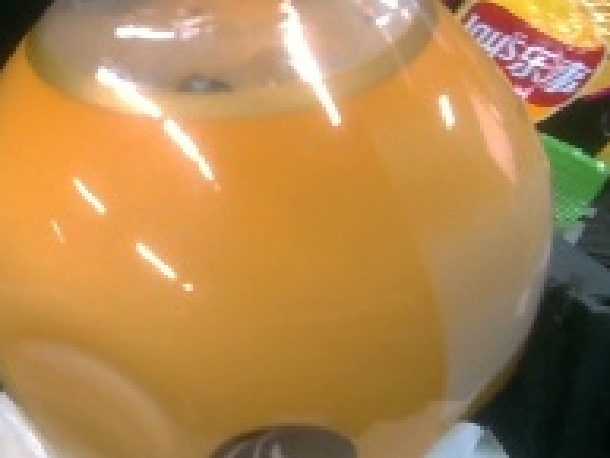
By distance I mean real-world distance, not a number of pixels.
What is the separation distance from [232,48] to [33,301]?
29mm

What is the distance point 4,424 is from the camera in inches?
12.44

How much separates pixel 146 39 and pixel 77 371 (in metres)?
0.031

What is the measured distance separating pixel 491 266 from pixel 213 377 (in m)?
0.028

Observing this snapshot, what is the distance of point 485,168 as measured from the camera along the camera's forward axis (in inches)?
2.68

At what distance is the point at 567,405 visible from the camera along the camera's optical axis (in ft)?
0.269

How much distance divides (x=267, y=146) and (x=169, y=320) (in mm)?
17

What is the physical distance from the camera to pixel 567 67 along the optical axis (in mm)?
265

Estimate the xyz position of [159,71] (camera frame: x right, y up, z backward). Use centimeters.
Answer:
(-1.3, 1.4, -5.8)

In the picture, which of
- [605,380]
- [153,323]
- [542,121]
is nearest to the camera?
[153,323]

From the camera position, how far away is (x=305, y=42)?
0.196 ft

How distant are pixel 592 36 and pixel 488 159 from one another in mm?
217

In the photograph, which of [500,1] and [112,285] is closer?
[112,285]

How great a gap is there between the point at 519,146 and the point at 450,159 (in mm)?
12

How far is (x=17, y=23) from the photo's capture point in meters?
1.278

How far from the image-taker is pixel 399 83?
6.3 cm

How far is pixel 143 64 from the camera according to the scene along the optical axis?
5.9 centimetres

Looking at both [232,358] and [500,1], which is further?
[500,1]

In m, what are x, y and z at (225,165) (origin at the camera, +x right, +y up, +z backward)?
(-0.007, 0.005, -0.058)

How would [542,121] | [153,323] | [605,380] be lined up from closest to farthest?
[153,323] → [605,380] → [542,121]

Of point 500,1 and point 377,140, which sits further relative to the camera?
point 500,1

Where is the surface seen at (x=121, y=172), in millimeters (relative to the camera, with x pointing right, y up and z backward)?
(-16, 5, -58)

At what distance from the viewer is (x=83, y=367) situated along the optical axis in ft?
0.197
